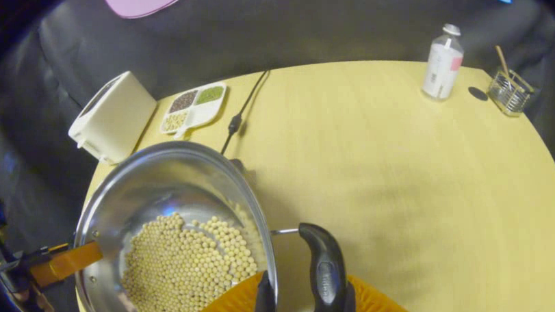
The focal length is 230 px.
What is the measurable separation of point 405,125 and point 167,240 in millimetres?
419

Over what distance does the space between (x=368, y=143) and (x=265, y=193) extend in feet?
0.613

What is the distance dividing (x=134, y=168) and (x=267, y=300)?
21.4cm

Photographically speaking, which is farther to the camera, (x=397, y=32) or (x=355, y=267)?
(x=397, y=32)

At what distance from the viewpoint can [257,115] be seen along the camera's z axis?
435 millimetres

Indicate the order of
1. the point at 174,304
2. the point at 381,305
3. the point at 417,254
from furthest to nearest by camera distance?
the point at 417,254 > the point at 174,304 > the point at 381,305

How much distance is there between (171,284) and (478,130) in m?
0.573

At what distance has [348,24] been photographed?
400mm

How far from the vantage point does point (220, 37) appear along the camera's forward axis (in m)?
0.441

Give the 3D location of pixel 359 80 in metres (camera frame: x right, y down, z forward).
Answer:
(0.176, -0.197, 0.441)

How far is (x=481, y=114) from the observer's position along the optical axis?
0.314m

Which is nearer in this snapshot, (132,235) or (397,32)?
(132,235)

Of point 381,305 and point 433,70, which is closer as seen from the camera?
point 381,305

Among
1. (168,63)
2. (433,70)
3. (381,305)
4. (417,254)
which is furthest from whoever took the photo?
(168,63)

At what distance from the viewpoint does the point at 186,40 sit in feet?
1.396

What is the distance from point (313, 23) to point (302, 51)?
0.092 meters

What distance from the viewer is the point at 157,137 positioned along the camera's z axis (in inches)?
18.59

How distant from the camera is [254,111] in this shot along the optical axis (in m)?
0.445

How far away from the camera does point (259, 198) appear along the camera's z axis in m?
0.319

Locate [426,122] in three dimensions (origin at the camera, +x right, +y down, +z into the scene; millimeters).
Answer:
(268, -79, 333)

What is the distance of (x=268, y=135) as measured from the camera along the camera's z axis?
0.393 metres

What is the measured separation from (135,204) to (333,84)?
1.451 ft

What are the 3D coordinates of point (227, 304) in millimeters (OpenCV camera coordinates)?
(-29, 86, 87)
